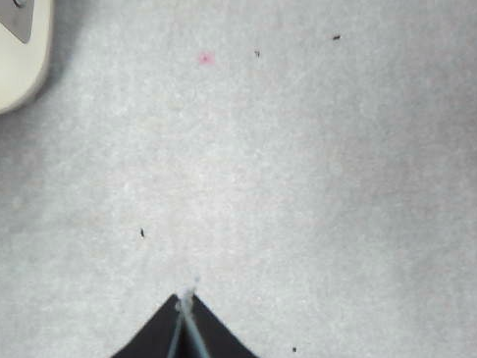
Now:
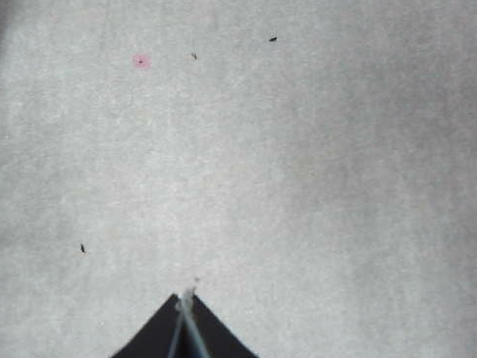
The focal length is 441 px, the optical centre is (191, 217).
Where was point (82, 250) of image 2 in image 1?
[142, 234]
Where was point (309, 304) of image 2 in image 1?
[364, 297]
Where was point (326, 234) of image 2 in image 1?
[384, 229]
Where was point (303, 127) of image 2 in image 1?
[364, 123]
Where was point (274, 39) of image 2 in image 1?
[337, 38]
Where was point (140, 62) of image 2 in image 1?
[205, 59]
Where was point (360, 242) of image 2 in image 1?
[419, 238]
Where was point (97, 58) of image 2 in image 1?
[164, 55]
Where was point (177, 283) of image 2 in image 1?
[230, 270]
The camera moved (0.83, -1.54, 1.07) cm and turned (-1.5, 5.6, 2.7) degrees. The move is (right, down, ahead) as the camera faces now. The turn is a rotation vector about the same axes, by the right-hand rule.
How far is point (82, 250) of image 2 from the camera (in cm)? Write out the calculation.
Match in image 1: (142, 234)
Lens distortion: small
Corrected for the turn = (142, 234) rotated by (1.5, -5.6, -2.7) degrees = (98, 226)
Disparity in y = 226 - 250 = -24 px
Pixels from centre = 226 - 217 = 9 px
Depth = (focal length * move down - pixels from centre * move ahead) / disparity = (441 * (-1.54) - 9 * 1.07) / (-24) = (-679.14 - 9.63) / (-24) = -688.77 / (-24) = 28.7 cm
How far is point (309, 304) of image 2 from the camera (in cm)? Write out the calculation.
Match in image 1: (364, 297)
Lens distortion: small
Corrected for the turn = (364, 297) rotated by (1.5, -5.6, -2.7) degrees = (319, 276)
Disparity in y = 276 - 304 = -28 px
Pixels from centre = 276 - 217 = 59 px
Depth = (focal length * move down - pixels from centre * move ahead) / disparity = (441 * (-1.54) - 59 * 1.07) / (-28) = (-679.14 - 63.13) / (-28) = -742.27 / (-28) = 26.5 cm
